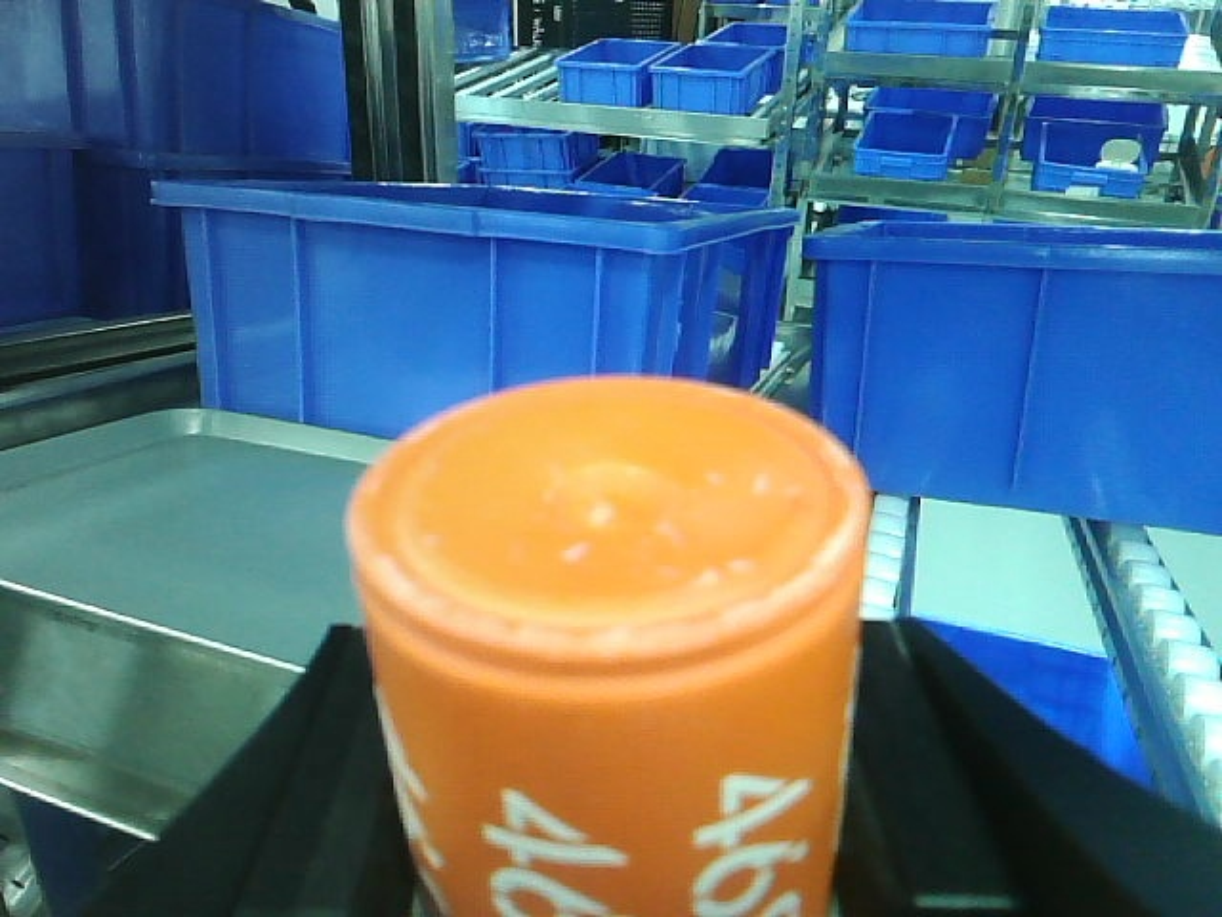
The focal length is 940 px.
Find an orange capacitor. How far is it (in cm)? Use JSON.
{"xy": [608, 612], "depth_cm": 7.0}
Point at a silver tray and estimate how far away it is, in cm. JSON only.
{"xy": [174, 518], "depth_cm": 49.3}
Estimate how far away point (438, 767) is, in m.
0.072
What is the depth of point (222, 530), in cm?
48.2
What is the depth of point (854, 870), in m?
0.074
